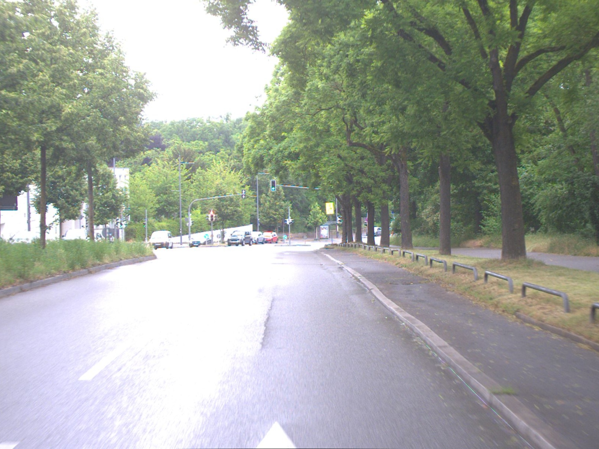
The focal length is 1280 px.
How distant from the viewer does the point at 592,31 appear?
82.9 ft

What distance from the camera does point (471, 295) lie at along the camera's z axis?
21.1 metres

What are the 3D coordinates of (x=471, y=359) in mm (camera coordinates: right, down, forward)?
(1580, 1238, 11830)

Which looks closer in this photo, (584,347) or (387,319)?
(584,347)

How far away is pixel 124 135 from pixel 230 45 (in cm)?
1171

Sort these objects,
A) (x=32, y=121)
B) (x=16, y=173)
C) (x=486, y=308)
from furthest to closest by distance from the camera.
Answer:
(x=16, y=173), (x=32, y=121), (x=486, y=308)

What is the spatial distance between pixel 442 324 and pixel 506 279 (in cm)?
622

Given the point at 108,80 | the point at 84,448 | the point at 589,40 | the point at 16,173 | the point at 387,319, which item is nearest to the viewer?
the point at 84,448

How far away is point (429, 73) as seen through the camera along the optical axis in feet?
84.4

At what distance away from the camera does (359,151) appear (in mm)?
59723

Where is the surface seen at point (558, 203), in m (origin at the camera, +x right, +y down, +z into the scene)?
(9.79, -0.79, 48.64)

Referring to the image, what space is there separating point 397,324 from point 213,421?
7557 millimetres

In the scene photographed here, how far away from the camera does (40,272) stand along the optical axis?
25.5 m

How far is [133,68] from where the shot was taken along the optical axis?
3341 centimetres

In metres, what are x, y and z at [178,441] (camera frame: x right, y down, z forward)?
(-0.77, 1.37, 8.13)

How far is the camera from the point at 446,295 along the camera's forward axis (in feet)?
71.0

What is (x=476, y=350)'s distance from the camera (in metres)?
12.7

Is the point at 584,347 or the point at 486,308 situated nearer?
the point at 584,347

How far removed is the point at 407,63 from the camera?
24.6m

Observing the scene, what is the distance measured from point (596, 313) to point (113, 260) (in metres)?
22.3

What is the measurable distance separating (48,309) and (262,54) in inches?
282

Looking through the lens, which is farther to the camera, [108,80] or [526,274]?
[108,80]

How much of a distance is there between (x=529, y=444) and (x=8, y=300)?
14.2m
